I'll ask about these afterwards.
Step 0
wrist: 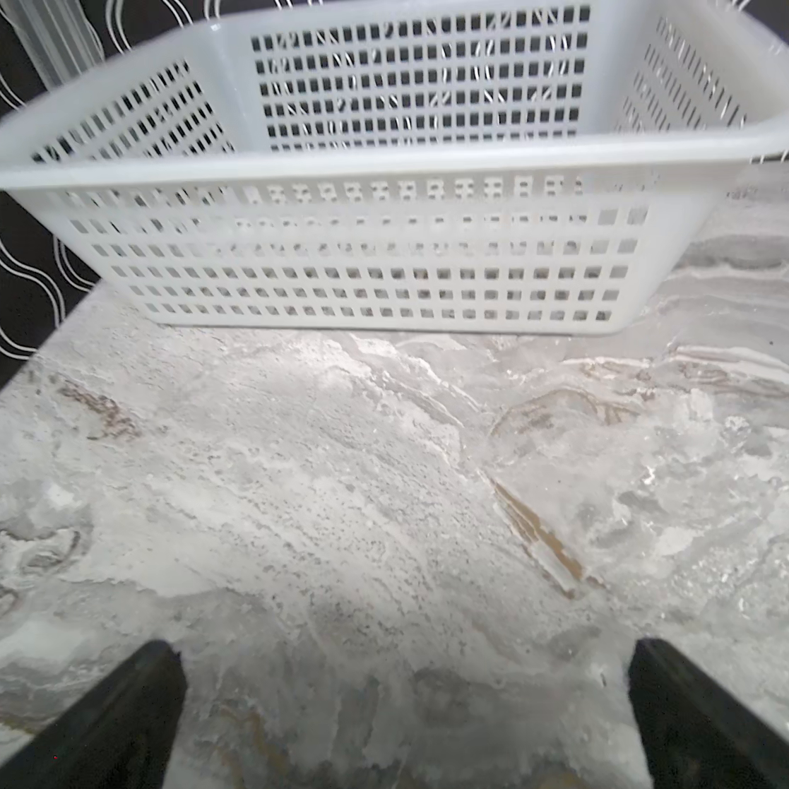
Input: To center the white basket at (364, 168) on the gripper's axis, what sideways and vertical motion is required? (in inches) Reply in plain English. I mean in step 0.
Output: Lining up the fingers on the white basket at (364, 168) means moving them 0.6 in left and 3.2 in up.
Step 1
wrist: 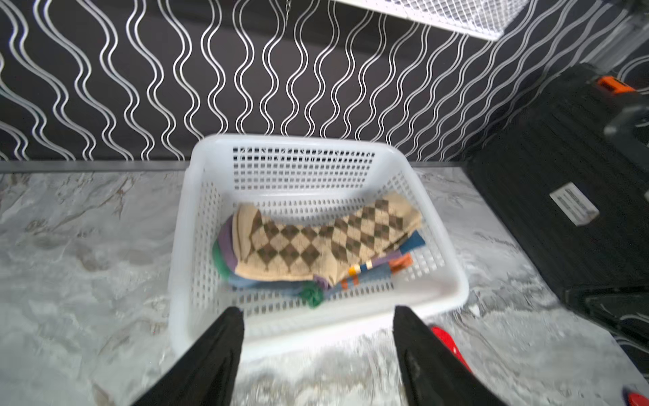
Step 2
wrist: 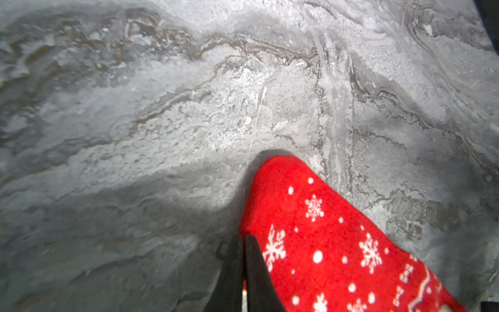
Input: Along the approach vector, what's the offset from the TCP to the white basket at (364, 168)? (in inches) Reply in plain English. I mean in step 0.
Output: The approach-axis offset between the TCP and the white basket at (364, 168) is 4.8 in.
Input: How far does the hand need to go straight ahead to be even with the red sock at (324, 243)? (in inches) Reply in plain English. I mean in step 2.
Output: Moving straight along its axis, the tool tip reaches the level of the red sock at (324, 243) after 0.5 in.
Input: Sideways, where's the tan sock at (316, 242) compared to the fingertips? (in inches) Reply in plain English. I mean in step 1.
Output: The arm's lateral step to align the jaws with the tan sock at (316, 242) is 0.2 in left.
